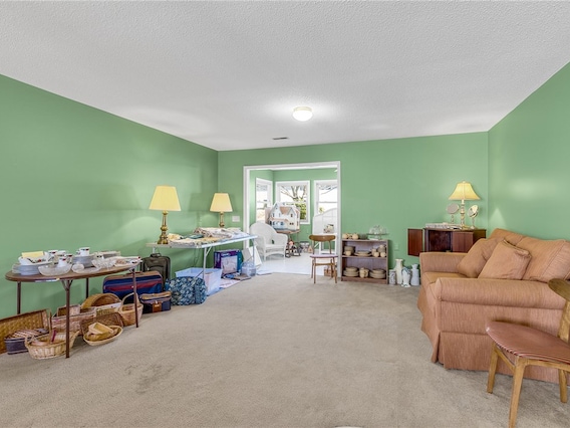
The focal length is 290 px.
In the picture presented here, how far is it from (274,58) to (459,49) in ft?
4.80

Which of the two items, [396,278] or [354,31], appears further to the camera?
[396,278]

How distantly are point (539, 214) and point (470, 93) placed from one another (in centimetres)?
143

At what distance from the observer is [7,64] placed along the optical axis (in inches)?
105

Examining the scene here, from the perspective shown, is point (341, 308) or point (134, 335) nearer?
point (134, 335)

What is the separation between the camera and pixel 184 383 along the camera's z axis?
2.07 meters

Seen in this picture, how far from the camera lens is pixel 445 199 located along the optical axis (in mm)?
4768

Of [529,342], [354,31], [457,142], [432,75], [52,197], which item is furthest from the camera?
[457,142]

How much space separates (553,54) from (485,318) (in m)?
2.18

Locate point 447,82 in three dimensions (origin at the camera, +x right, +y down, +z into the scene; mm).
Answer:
(1594, -1286, 2800)

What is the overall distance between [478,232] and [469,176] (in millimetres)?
1046

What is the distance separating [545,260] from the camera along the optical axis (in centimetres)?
205

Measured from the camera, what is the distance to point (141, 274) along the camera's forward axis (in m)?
3.82

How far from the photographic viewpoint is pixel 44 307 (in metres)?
3.19

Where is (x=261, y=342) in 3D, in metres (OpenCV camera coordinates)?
(-0.21, 1.18, 2.71)

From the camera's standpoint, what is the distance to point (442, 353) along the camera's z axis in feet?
7.22

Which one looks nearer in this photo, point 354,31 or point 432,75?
point 354,31

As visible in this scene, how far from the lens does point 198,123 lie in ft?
14.1

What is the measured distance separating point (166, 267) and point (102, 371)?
198cm

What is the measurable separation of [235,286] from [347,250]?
2046mm

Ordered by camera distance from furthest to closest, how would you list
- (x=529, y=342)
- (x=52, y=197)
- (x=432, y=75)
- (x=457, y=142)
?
(x=457, y=142), (x=52, y=197), (x=432, y=75), (x=529, y=342)

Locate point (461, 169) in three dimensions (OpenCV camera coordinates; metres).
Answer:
(2.89, -0.73, 4.66)

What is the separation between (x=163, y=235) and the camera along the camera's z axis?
4.34 metres
